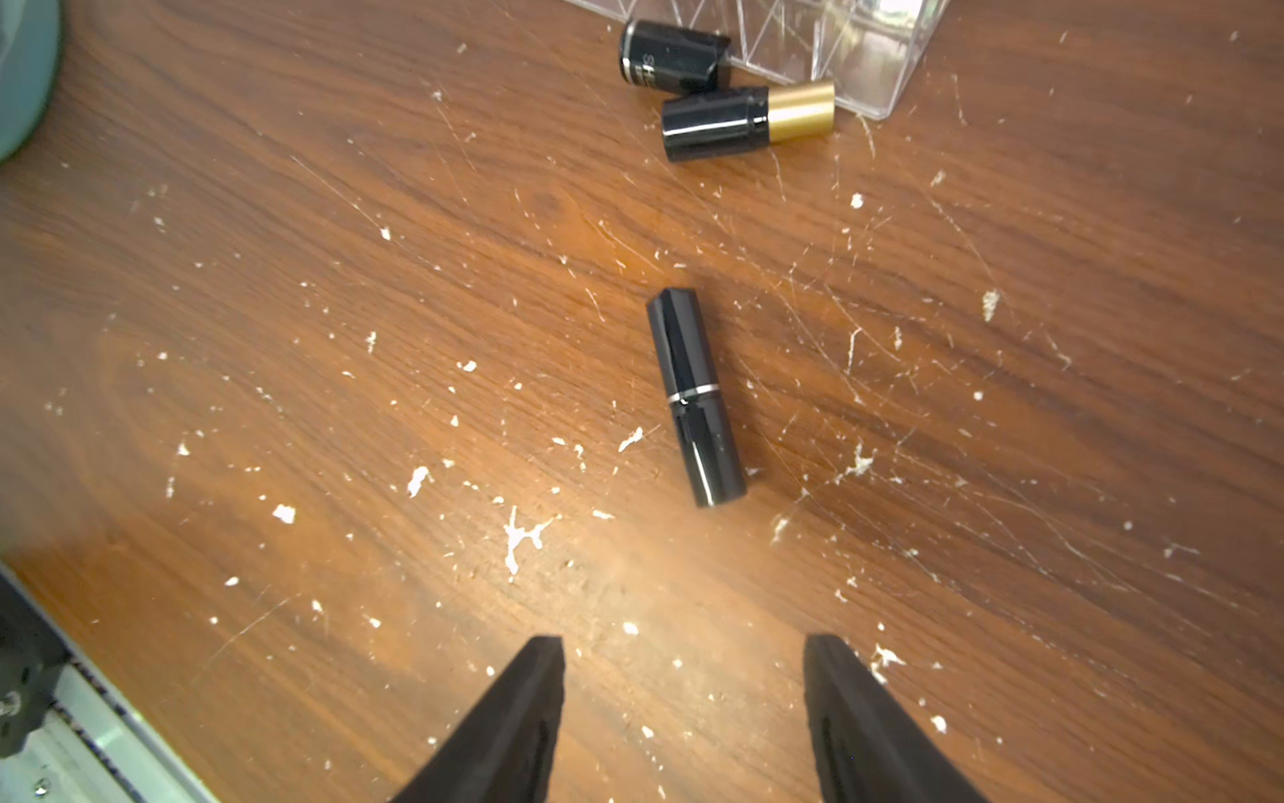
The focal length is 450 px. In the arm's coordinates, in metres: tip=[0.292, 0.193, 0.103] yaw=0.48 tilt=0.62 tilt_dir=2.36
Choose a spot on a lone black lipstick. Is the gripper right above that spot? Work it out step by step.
Lone black lipstick: pixel (693, 399)
Where the gripper would land: (711, 566)
Gap right in the image ≈ -0.004 m
Gap up in the image ≈ 0.061 m
Image right, in the arm's axes = (cos(yaw), sin(yaw)) = (cos(0.48), sin(0.48)) = (0.887, 0.462)
Image up, in the arm's axes = (-sin(yaw), cos(yaw)) = (-0.462, 0.887)
Move = gap right × image right + gap up × image up = -0.004 × (0.887, 0.462) + 0.061 × (-0.462, 0.887) = (-0.032, 0.052) m
New position = tip + move = (0.292, 0.193) + (-0.032, 0.052) = (0.260, 0.245) m
Distance to move = √((-0.032)² + 0.052²) = 0.061 m
Lined up (within 0.02 m)? 0.061 ≥ 0.02, so no
